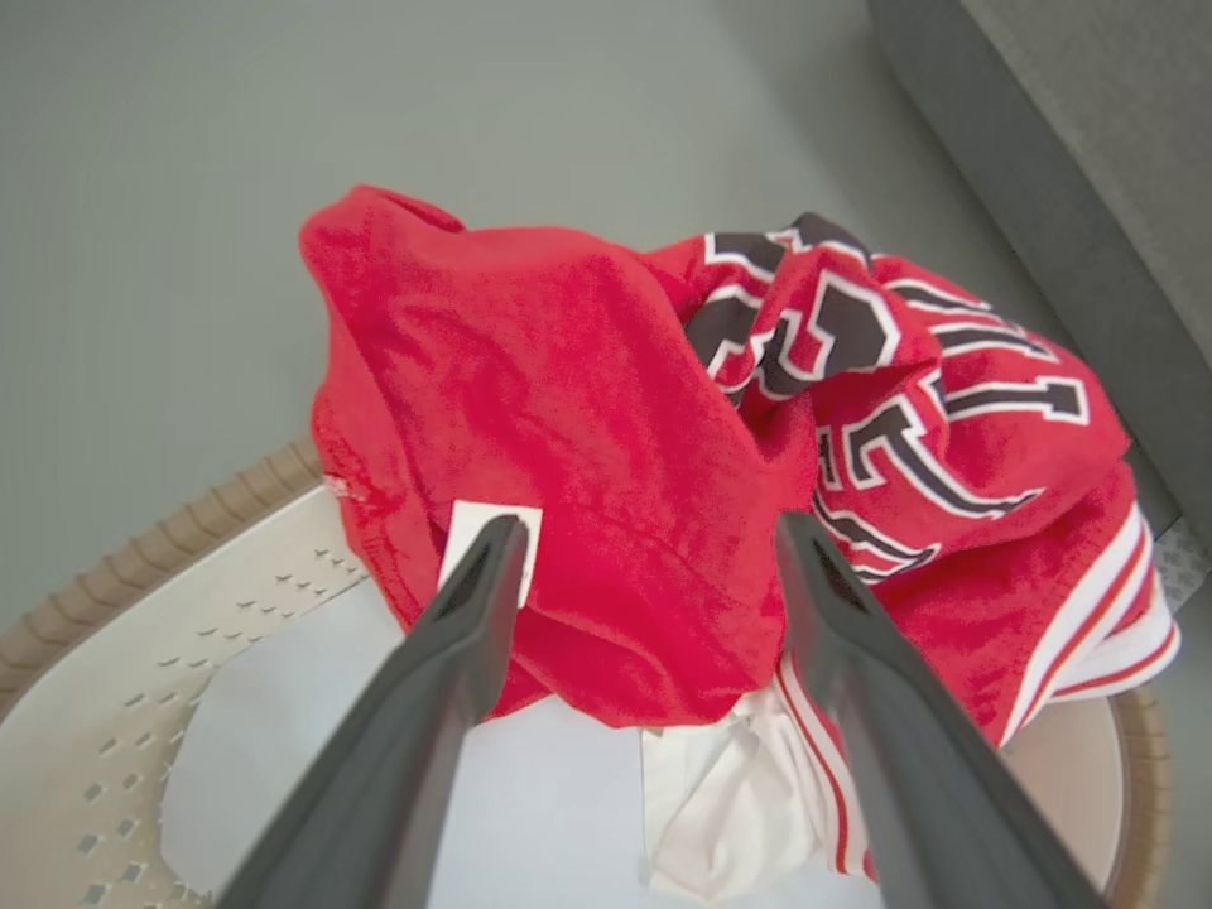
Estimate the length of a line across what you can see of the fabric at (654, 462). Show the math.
Physical size ≈ 22.3 cm
Edge pixels: (329, 312), (1132, 684)
Size in the image = √((1132 - 329)² + (684 - 312)²) = 885 px
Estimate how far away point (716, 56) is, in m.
0.407
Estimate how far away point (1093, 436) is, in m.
0.137
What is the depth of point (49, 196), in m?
0.296
